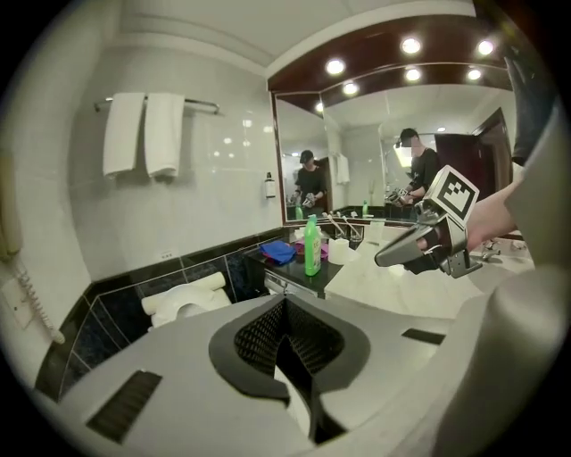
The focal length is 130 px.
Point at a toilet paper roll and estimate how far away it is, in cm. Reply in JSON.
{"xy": [337, 246], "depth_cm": 56.6}
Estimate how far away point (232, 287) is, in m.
0.742
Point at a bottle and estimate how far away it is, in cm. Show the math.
Position in the image: (312, 238)
Opposite edges: (312, 215), (312, 275)
Size in pixels = 275 − 215 = 60 px
Real size ≈ 23.9 cm
Distance from the camera = focal length × real size / size in pixels = 130 × 23.9 / 60 = 51.8 cm
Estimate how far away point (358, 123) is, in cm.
168.0
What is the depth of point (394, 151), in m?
1.670
